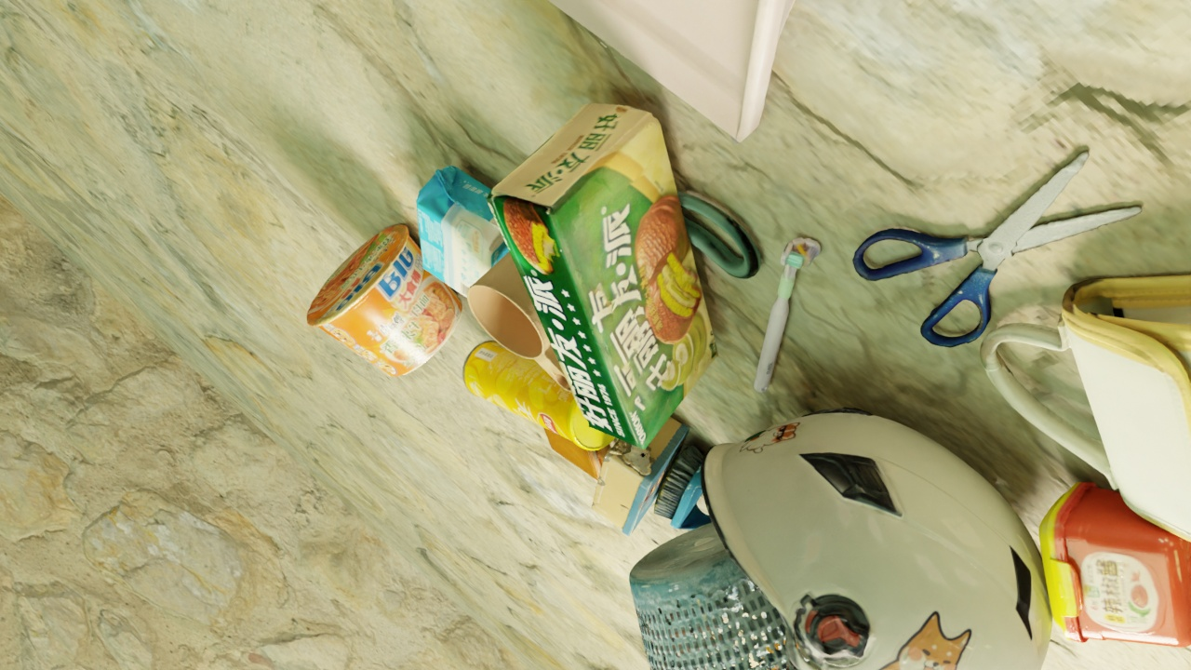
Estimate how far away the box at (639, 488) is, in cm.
92.4
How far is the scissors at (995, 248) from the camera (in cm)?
49.9
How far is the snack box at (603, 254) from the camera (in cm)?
62.5
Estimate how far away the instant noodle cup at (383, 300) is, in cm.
95.7
